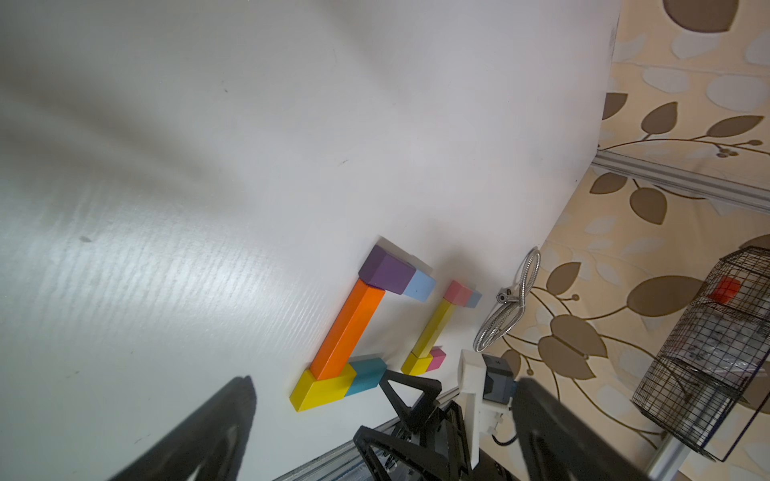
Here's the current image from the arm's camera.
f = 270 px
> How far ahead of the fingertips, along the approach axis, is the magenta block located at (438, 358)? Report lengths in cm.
~25.6 centimetres.
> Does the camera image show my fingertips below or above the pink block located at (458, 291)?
Below.
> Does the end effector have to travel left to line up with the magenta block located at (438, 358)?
No.
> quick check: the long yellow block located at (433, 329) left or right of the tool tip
Right.
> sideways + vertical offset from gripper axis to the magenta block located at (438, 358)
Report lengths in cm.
Right by 9.0 centimetres, then down by 28.3 centimetres.
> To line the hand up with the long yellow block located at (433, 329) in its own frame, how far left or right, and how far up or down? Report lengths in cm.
Right by 7.0 centimetres, then down by 19.3 centimetres.
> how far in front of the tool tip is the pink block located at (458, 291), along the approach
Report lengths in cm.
~24.9 centimetres.
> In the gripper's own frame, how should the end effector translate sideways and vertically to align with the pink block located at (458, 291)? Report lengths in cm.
Right by 10.6 centimetres, then down by 14.7 centimetres.
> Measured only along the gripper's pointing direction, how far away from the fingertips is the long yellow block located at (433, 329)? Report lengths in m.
~0.226 metres.
